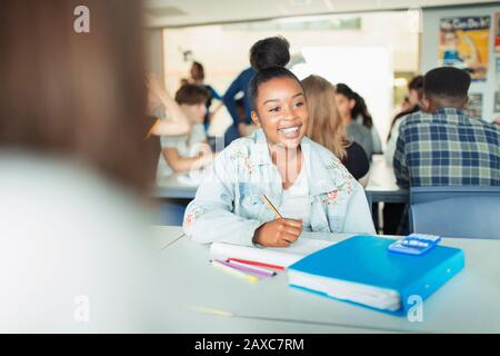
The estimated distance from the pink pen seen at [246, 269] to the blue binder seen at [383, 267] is 28.3 cm.
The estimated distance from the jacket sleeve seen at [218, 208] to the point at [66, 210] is 79.3 cm.
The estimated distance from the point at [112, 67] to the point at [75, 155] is 11.8 cm.
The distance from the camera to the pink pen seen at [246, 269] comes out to 146.8 cm.
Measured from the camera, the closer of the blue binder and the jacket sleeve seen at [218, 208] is the blue binder.
